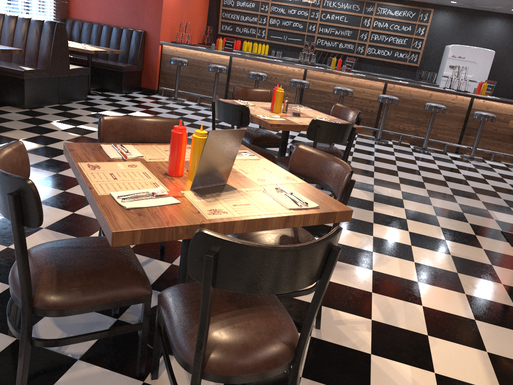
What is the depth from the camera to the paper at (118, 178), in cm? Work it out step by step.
Edges: (79, 163), (167, 193)
True size across the line of sight ≈ 36.8 cm
Size in the image = √((167 - 79)² + (193 - 163)²) = 93 px
Focal length ≈ 440 px
Distance = focal length × true size / size in the image = 440 × 36.8 / 93 = 174.1 cm
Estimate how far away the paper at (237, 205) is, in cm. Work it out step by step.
Edges: (182, 192), (293, 211)
True size across the line of sight ≈ 43.0 cm
Size in the image = √((293 - 182)² + (211 - 192)²) = 113 px
Distance = focal length × true size / size in the image = 440 × 43.0 / 113 = 167.4 cm
